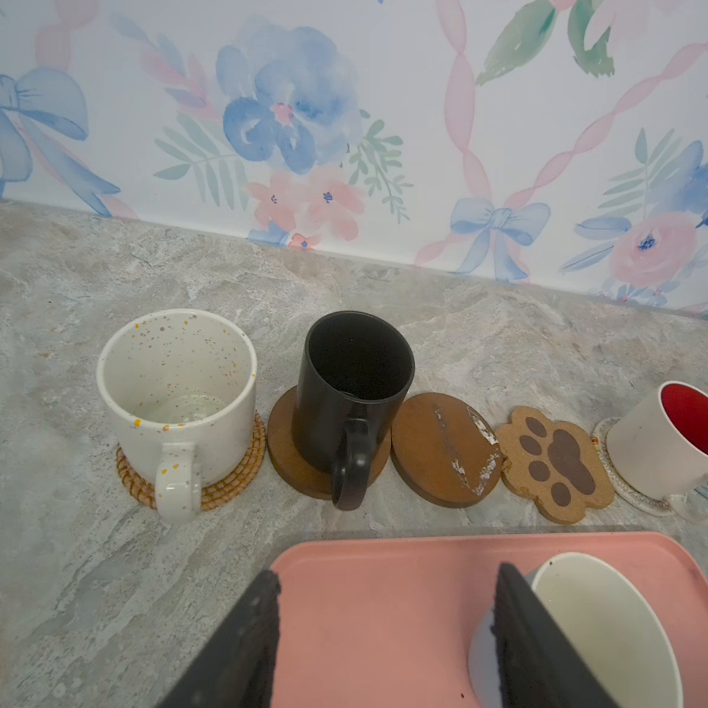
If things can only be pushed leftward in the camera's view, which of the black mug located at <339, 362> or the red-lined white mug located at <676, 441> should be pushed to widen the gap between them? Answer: the black mug
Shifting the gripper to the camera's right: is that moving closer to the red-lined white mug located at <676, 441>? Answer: yes
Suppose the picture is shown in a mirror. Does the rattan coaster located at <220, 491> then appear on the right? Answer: yes
